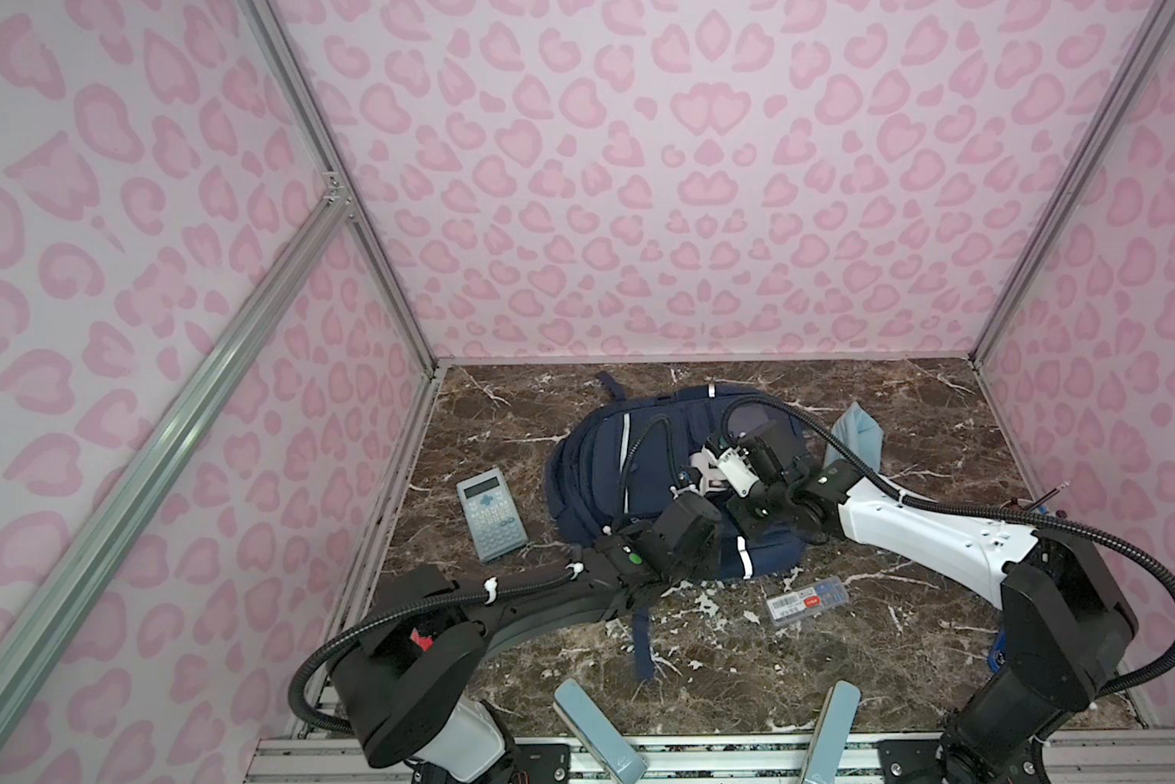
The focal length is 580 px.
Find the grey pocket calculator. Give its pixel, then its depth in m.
(496, 527), 0.970 m
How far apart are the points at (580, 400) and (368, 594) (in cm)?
49.5
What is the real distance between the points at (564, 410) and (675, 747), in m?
0.628
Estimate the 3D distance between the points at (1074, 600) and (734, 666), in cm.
47.8
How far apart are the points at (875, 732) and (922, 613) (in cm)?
19.2
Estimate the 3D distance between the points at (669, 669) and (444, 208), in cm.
83.9
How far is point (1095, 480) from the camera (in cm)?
95.5
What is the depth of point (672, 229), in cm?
104.3
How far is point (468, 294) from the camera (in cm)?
114.0
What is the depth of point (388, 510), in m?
1.044
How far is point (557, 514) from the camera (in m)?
0.953
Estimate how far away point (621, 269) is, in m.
1.103
